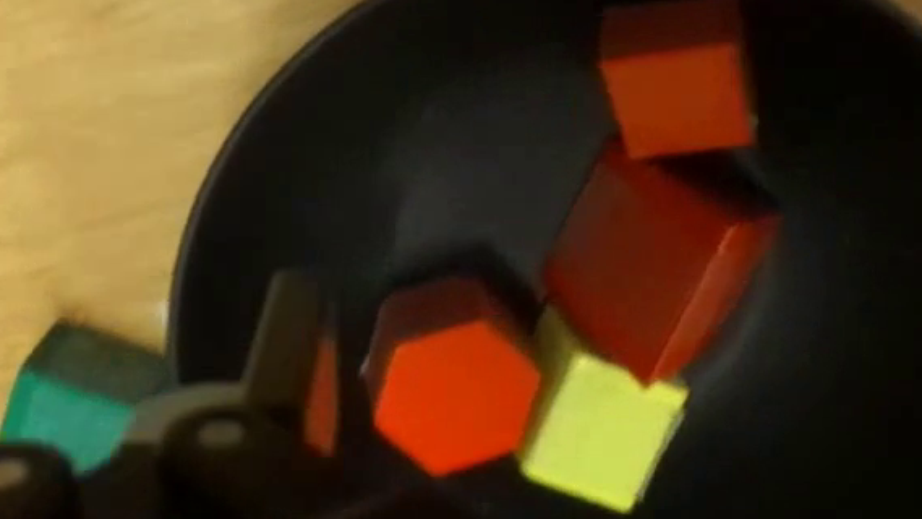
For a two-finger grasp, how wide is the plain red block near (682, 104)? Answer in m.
~0.030 metres.
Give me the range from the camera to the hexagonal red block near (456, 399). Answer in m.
~0.269 metres.
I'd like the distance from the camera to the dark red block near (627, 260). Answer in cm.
~27.0 centimetres.
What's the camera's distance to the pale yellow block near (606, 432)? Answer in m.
~0.273 metres.
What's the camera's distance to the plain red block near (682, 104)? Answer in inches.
~10.0 inches.
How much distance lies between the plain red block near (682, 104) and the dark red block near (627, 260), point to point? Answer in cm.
~3.9 centimetres.
